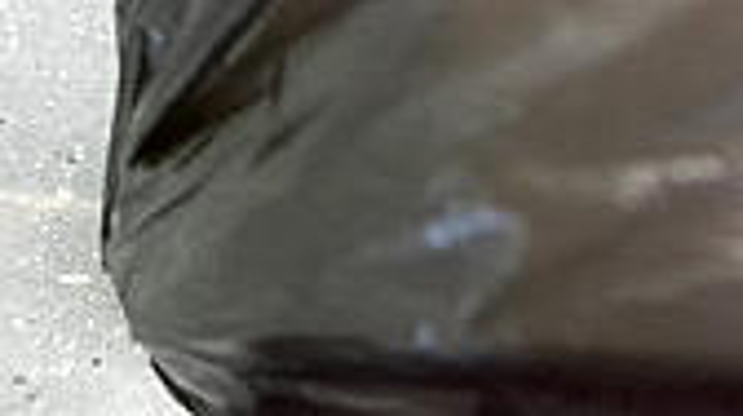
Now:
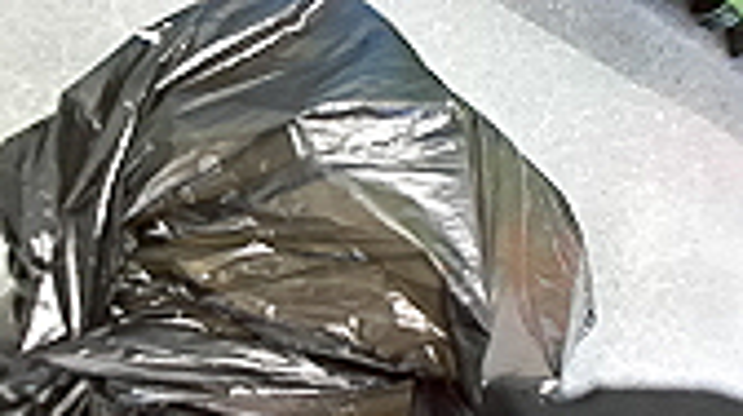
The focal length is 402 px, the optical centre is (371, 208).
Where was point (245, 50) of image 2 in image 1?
out of view
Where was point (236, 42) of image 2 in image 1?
out of view
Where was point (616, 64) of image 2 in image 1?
out of view
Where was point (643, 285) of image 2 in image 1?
out of view
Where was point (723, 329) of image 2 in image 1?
out of view
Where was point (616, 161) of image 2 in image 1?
out of view
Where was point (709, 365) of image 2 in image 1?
out of view
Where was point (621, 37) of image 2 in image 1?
out of view
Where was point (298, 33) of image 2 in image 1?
out of view
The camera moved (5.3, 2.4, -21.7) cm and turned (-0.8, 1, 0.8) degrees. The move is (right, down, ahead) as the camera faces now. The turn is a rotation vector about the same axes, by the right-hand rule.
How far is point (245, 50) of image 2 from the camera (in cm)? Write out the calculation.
In image 1: out of view, so can't triangulate
Estimated depth ≈ 15.1 cm
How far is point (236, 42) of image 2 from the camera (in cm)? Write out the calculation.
In image 1: out of view, so can't triangulate
Estimated depth ≈ 15.3 cm
